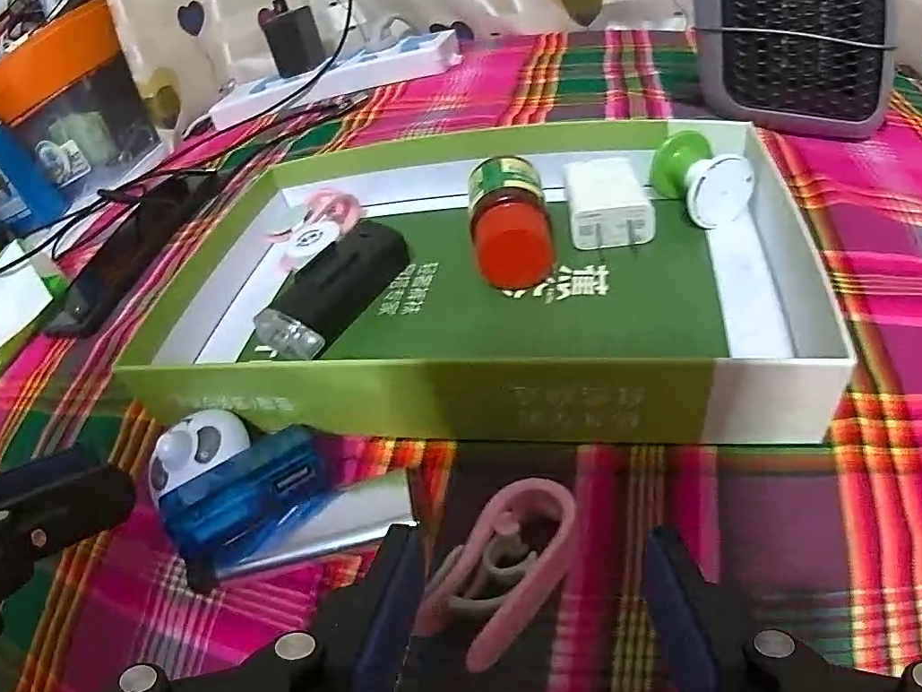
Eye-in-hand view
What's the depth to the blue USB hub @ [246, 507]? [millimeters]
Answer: About 140 mm.
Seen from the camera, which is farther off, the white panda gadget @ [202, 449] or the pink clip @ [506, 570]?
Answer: The white panda gadget is the farther one.
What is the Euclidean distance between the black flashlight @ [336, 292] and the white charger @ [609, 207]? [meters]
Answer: My estimate is 0.107 m.
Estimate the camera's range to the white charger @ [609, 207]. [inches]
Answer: That's 7.8 in.
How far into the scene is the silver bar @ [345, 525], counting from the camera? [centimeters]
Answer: Maybe 14.3 cm.
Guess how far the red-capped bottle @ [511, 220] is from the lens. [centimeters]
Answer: It's about 18.3 cm away.
